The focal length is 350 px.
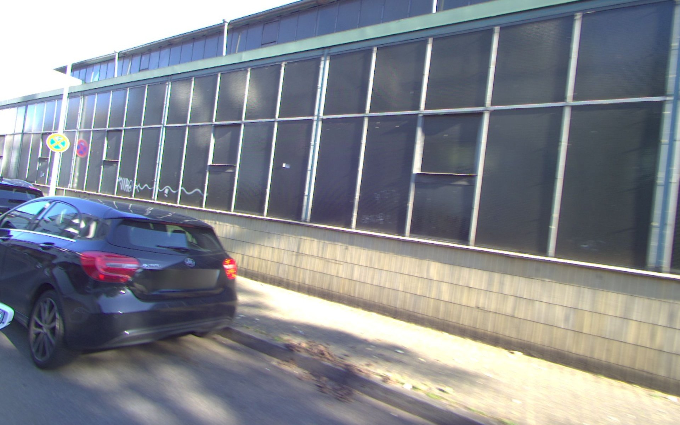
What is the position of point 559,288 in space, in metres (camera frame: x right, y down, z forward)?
(2.68, 0.78, 4.30)

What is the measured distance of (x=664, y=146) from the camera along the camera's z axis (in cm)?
395

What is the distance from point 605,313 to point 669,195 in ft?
4.78

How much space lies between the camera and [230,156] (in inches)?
305

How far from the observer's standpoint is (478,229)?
16.1 ft

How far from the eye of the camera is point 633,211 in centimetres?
407

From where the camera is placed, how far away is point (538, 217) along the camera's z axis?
4540mm

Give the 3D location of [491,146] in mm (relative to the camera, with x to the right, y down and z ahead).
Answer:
(2124, -1028, 4945)

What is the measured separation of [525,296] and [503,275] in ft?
1.17

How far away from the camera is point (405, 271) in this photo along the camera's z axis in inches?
211

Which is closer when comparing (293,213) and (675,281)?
(675,281)

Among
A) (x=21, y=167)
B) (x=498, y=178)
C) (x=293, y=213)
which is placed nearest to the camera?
(x=498, y=178)

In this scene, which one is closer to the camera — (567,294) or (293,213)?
(567,294)

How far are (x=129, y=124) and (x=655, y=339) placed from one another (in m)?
12.0

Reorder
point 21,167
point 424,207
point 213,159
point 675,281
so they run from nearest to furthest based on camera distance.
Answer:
point 675,281 < point 424,207 < point 213,159 < point 21,167

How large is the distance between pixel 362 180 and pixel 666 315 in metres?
4.22

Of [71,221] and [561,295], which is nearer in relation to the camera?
[71,221]

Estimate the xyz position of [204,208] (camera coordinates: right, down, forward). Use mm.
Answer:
(-3162, -304, 8092)

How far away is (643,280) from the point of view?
392 centimetres

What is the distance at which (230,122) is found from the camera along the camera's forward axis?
25.6ft

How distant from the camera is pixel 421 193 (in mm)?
5415

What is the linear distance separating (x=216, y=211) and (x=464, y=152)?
5292mm

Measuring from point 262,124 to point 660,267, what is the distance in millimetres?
6685
